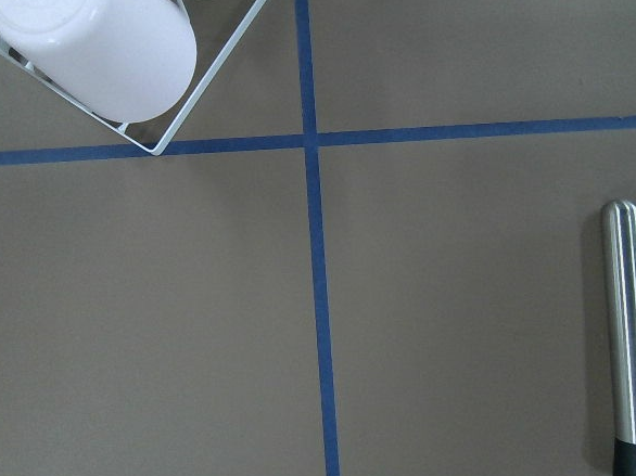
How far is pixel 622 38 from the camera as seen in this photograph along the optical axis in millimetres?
383

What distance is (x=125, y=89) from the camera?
0.253 meters

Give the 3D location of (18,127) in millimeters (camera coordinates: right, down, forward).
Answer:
(-216, -80, 364)

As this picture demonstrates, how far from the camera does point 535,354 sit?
37.7cm

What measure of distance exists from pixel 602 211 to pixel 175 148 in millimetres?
319

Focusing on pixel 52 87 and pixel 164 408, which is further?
pixel 164 408

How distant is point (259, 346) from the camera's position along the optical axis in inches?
14.52

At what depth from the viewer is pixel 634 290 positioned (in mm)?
365

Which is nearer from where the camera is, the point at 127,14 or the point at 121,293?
the point at 127,14

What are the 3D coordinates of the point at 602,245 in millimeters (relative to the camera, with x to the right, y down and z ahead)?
(212, 6, 377)

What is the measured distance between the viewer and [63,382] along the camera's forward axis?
363mm

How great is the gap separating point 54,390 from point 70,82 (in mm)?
233

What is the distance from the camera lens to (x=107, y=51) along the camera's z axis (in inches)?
8.92

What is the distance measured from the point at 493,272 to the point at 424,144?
0.108 metres

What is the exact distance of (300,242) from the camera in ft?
1.218

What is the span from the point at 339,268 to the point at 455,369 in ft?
0.375

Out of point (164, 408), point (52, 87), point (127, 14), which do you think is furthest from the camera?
point (164, 408)

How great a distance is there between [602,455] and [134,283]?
0.372m

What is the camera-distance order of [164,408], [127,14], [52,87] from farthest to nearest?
[164,408] > [52,87] > [127,14]

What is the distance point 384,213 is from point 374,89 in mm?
92

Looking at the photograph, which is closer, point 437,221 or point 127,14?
point 127,14

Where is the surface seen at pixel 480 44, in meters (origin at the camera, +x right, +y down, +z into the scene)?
(0.121, -0.144, 0.379)

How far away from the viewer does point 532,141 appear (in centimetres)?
37.9
